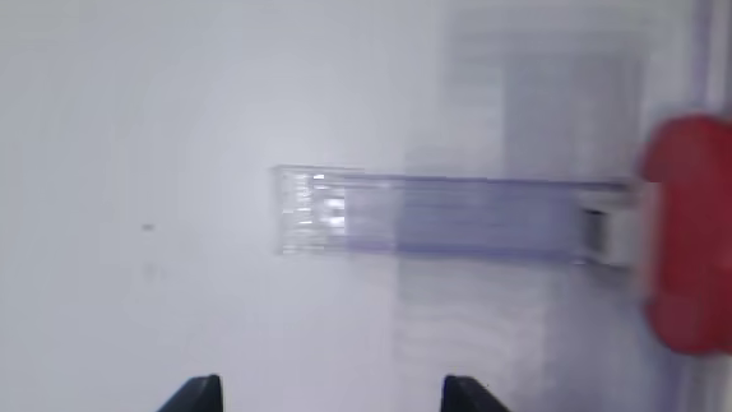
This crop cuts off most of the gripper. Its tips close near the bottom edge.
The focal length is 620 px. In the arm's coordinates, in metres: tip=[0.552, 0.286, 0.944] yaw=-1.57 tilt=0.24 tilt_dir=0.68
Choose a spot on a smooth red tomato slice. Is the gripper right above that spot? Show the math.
Smooth red tomato slice: at (688, 251)
Where the gripper would land: (378, 249)
Gap right in the image ≈ 0.098 m
Gap up in the image ≈ 0.015 m
Image right, in the arm's axes = (cos(yaw), sin(yaw)) = (cos(-1.57), sin(-1.57)) = (0.001, -1.000)
Image up, in the arm's axes = (-sin(yaw), cos(yaw)) = (1.000, 0.001)
Move = gap right × image right + gap up × image up = 0.098 × (0.001, -1.000) + 0.015 × (1.000, 0.001) = (0.015, -0.098) m
Target = tip + move = (0.552, 0.286) + (0.015, -0.098) = (0.567, 0.188) m
Length of the move = √(0.015² + (-0.098)²) = 0.099 m
Lined up (within 0.02 m)? 0.099 ≥ 0.02, so no
